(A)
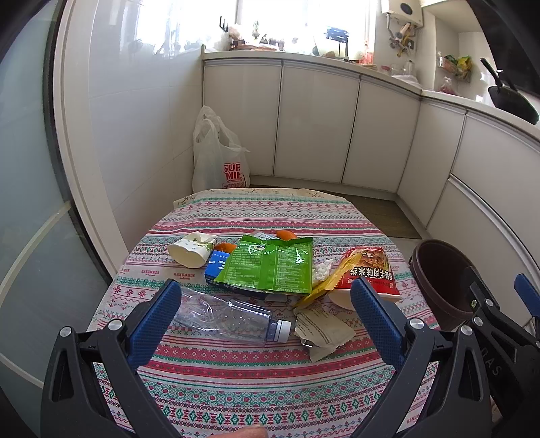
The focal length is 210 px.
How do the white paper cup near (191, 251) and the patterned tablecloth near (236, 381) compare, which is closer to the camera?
patterned tablecloth
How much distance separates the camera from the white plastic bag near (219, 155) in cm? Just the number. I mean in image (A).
88.5
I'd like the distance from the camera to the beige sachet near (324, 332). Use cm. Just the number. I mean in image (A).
25.8
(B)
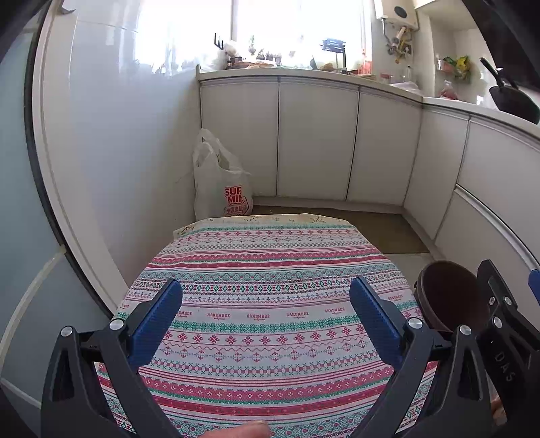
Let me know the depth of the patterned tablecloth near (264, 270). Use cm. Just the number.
44.3
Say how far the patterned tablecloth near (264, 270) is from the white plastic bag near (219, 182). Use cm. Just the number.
57.6
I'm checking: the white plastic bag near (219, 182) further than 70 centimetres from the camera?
Yes
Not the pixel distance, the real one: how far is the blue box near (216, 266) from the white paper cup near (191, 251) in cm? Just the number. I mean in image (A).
5.8
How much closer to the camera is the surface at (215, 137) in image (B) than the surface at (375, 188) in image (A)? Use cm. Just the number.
16.4
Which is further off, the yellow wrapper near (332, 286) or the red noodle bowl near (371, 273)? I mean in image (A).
red noodle bowl
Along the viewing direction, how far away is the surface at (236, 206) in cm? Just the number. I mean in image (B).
97.1
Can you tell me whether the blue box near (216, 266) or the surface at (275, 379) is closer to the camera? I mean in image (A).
surface at (275, 379)
